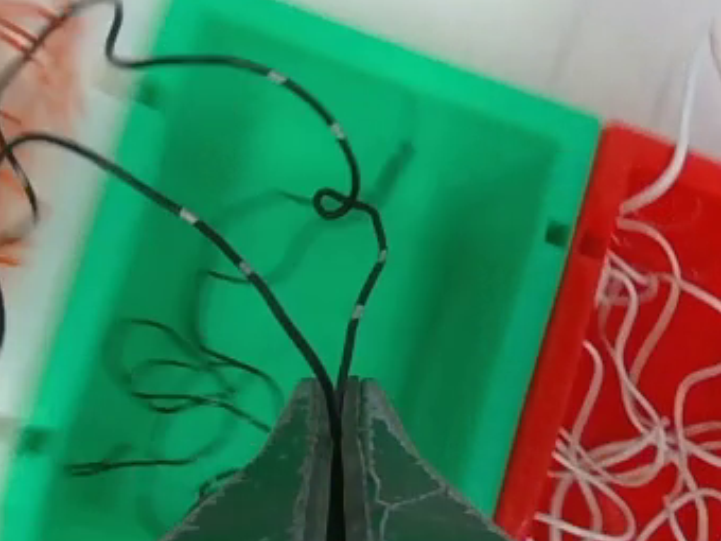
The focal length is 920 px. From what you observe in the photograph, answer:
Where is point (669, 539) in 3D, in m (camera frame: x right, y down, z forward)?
(0.102, 0.089, 0.301)

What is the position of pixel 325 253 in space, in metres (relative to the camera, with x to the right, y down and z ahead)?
(-0.012, -0.005, 0.304)

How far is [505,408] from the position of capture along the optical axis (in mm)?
240

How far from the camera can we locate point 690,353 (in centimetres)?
30.1

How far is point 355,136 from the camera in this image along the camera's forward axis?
28.0 centimetres

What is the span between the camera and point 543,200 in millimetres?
247

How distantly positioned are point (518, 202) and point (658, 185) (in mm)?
38

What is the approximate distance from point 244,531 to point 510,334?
165 mm

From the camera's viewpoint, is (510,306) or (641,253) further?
(641,253)

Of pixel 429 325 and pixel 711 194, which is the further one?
pixel 429 325

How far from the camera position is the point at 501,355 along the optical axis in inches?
9.49

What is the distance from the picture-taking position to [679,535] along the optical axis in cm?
29.6

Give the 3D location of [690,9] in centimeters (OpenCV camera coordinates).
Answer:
(12.3, -9.7, 34.4)

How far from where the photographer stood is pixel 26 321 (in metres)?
0.216

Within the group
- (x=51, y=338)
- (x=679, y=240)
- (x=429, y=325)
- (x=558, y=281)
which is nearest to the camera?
(x=51, y=338)

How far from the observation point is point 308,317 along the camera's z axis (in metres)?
0.302

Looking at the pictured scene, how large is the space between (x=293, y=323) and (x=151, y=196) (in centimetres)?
8.9

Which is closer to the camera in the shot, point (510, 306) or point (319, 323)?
point (510, 306)

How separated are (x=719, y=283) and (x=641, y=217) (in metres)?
0.039

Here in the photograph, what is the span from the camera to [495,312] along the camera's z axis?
25.2 centimetres

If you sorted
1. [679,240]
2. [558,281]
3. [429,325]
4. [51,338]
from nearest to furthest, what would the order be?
[51,338] → [558,281] → [679,240] → [429,325]

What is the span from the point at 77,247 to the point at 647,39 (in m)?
0.225

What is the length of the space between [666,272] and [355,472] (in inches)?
8.51
